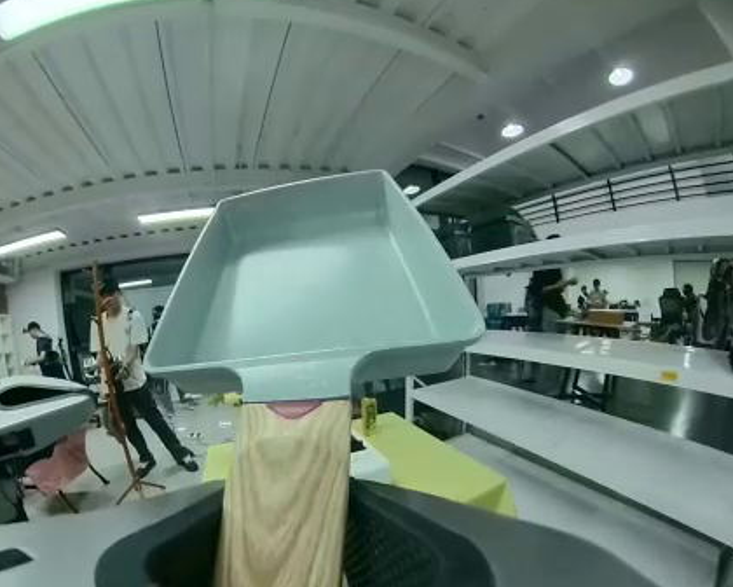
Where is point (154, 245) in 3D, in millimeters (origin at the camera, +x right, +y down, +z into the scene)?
(-3460, -985, 3574)

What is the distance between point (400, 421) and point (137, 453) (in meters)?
2.652

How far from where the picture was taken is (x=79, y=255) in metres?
2.848

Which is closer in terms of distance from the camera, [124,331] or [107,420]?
[107,420]

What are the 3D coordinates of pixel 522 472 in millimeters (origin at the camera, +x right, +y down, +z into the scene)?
(1090, 1077, 1438)

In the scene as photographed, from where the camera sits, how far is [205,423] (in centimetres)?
249.1

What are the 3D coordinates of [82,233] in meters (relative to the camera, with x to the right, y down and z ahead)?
(-4.076, -1.185, 2.571)

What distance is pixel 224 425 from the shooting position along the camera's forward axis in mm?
2488

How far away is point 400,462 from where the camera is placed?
28.63 inches

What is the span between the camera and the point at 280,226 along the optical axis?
22.0 centimetres

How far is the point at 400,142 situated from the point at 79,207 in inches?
131.44

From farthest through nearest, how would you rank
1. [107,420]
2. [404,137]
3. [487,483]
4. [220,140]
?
1. [404,137]
2. [220,140]
3. [107,420]
4. [487,483]

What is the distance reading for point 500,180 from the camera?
1400 mm

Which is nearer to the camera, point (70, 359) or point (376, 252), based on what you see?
point (376, 252)

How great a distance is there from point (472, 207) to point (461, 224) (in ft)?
1.007

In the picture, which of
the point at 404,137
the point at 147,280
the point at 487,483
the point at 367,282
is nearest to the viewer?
the point at 367,282

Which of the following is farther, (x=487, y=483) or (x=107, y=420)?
(x=107, y=420)

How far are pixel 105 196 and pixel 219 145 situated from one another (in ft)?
4.253

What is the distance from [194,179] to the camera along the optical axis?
2.352m

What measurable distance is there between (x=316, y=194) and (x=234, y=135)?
100.49 inches

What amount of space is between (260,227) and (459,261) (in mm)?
1325

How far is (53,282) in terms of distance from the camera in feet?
8.396

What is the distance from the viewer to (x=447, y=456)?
749mm
